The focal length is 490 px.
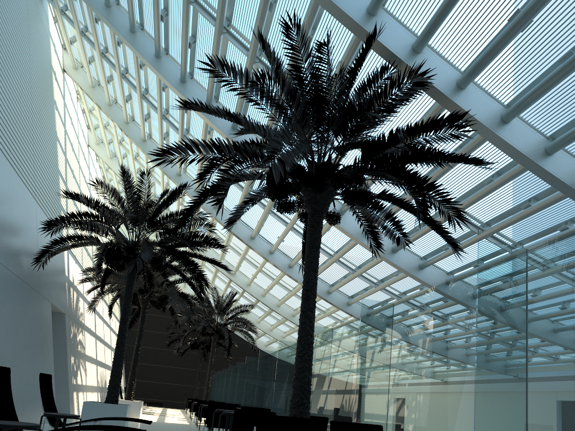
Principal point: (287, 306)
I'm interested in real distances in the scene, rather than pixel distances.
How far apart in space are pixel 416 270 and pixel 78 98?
17.6 metres

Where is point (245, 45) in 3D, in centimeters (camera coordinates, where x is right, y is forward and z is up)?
(-95, 1094, 584)

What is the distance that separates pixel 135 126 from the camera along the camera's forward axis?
1941 centimetres

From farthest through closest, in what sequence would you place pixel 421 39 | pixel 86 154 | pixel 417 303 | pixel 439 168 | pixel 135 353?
pixel 86 154 > pixel 135 353 > pixel 439 168 > pixel 421 39 > pixel 417 303

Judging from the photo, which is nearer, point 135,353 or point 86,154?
point 135,353

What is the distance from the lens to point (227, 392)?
23.3 m

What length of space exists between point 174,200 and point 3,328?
571cm

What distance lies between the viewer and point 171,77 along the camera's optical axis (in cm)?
1361

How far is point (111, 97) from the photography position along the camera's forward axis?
64.2 ft

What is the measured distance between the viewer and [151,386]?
35.8 m

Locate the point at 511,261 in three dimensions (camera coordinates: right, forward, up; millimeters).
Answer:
(2063, 4502, 412)

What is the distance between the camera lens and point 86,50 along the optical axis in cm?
1798

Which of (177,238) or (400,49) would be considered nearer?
(400,49)

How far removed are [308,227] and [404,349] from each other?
2504mm

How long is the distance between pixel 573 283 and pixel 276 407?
915 cm

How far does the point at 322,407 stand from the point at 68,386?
9.48m

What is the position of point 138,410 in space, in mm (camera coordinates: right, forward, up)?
(-5236, 17260, -3668)

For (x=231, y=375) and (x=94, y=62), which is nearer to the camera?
(x=94, y=62)

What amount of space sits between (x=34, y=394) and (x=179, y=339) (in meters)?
22.6

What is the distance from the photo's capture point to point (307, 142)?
21.3 feet

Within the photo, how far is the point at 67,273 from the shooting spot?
54.7 ft

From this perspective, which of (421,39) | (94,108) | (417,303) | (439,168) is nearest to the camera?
(417,303)

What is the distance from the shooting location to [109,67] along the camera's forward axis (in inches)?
692
